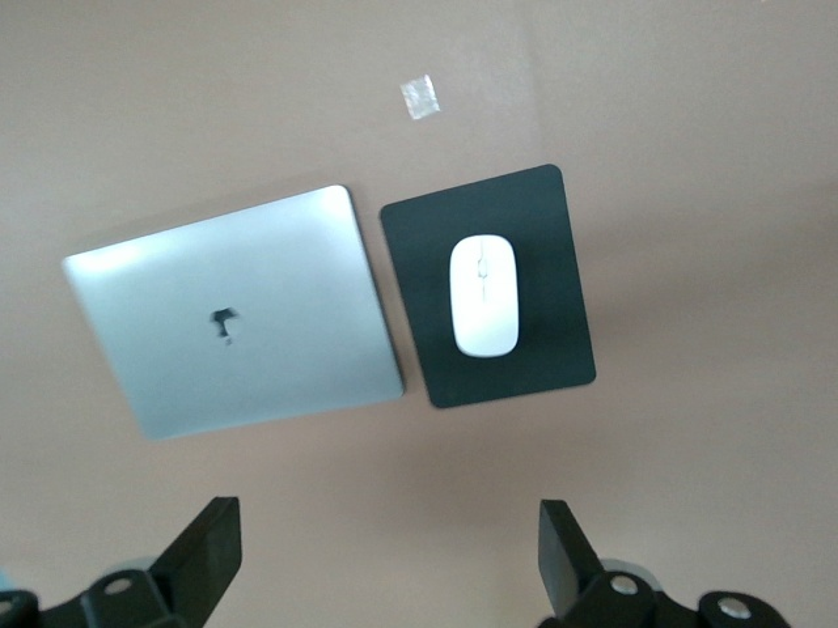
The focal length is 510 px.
What's the laptop's width?
Options: 11.1 cm | 21.3 cm
Answer: 21.3 cm
Looking at this picture, how long is the mouse?
Options: 30.1 cm | 11.3 cm | 18.4 cm
Answer: 11.3 cm
How wide does the mouse measure?
Options: 3.0 cm | 4.2 cm | 5.9 cm
Answer: 5.9 cm
